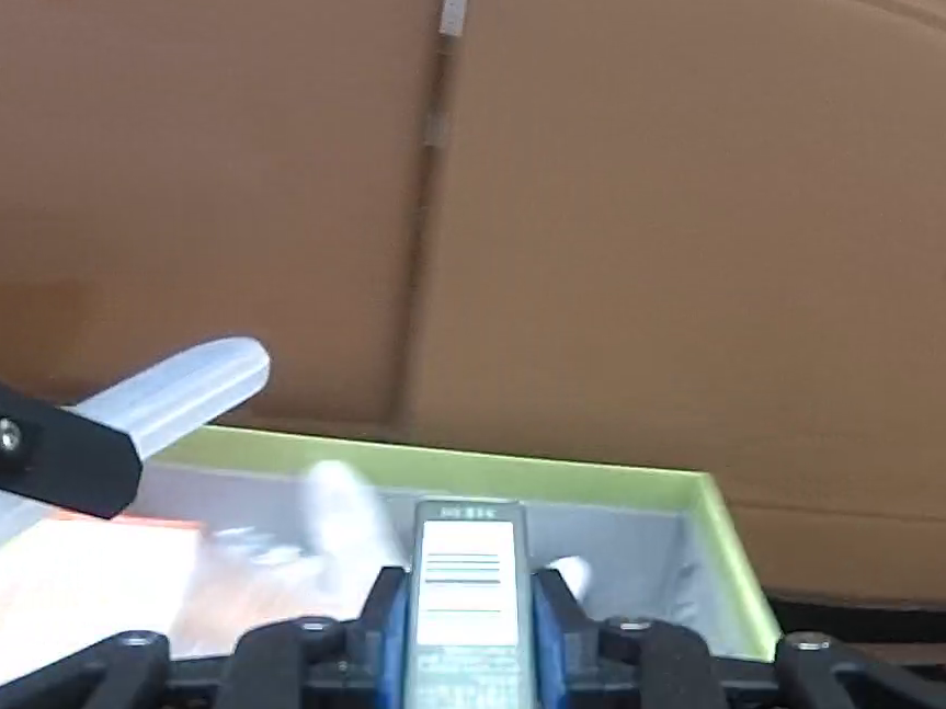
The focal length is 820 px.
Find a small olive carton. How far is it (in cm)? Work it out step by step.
Pixel: (469, 633)
Edge pixels: (406, 655), (532, 655)
Apparent size = 532 - 406 = 126 px
True size ~ 1.7 cm
Depth = focal length * true size / apparent size = 820 * 1.7 / 126 = 11.1 cm
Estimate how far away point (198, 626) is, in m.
0.248
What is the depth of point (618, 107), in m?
0.269
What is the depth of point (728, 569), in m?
0.258
